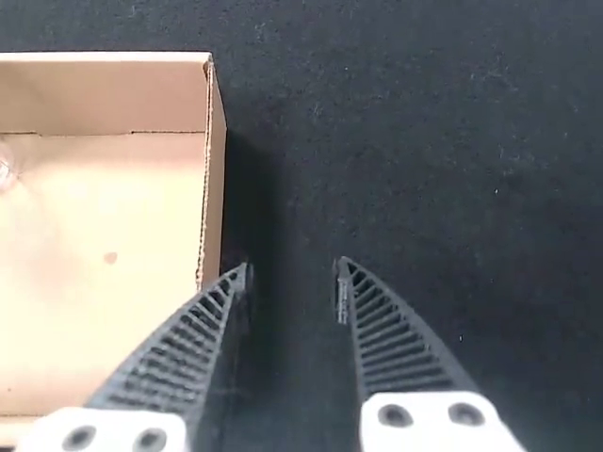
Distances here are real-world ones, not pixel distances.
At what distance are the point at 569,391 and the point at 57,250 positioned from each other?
23.6cm

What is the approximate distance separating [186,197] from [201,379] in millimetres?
137

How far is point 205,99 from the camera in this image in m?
0.20

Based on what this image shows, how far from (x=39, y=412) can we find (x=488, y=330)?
0.19 m

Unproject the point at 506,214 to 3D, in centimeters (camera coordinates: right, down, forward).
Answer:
(10.5, -0.3, 21.3)

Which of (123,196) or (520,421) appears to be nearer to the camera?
(520,421)

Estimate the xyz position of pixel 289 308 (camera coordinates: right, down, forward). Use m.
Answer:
(-0.003, 0.040, 0.194)

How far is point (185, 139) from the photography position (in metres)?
0.23

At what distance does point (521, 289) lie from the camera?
19.6cm

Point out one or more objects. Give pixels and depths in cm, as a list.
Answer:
- cardboard box (214,169): 17.9 cm
- black table (452,142): 23.2 cm

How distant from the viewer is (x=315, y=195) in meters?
0.22

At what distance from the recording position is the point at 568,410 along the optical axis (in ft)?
0.57

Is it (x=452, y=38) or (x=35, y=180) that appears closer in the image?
(x=35, y=180)

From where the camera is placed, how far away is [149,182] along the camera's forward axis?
0.22 meters

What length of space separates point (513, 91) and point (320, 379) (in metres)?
0.19

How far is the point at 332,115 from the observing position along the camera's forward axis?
0.790 ft

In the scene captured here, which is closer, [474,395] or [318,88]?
[474,395]

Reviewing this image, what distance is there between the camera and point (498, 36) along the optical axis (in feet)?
0.87
